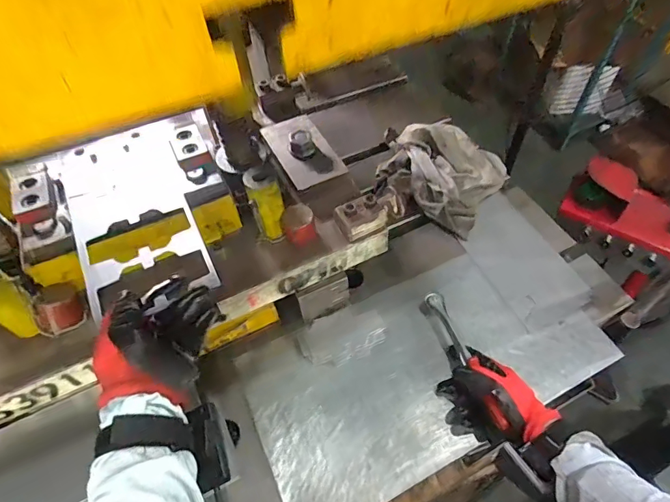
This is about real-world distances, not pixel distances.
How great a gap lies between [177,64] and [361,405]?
0.501 metres

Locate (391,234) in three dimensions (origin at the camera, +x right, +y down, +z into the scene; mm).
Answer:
(101, -29, 768)

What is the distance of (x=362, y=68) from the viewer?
104.1cm

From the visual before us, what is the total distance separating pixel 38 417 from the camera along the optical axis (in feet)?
1.820

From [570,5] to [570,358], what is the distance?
1.050 m

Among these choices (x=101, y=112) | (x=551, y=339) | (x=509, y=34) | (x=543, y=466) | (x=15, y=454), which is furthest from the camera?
(x=509, y=34)

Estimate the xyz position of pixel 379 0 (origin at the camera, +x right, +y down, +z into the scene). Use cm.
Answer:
(2.3, -12.7, 22.3)

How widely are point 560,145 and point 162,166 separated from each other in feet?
8.408

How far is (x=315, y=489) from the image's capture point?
541mm

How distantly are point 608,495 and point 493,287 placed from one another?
34.4cm

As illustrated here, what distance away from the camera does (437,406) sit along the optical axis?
1.916 ft

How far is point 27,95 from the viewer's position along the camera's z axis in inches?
7.53

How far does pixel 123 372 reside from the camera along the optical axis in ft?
1.256

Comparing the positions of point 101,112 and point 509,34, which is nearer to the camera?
point 101,112

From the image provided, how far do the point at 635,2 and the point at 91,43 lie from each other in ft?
7.950

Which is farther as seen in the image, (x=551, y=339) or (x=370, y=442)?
(x=551, y=339)

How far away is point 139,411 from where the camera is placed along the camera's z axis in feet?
1.186

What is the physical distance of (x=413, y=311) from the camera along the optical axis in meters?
0.667

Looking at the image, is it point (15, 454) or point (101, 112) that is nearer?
point (101, 112)

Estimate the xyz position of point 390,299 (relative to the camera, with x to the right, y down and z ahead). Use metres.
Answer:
(0.089, 0.076, 0.689)

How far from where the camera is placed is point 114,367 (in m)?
0.388

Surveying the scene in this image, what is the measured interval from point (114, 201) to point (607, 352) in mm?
694

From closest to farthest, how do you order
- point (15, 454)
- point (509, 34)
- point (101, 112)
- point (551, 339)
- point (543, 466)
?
point (101, 112) < point (543, 466) < point (15, 454) < point (551, 339) < point (509, 34)
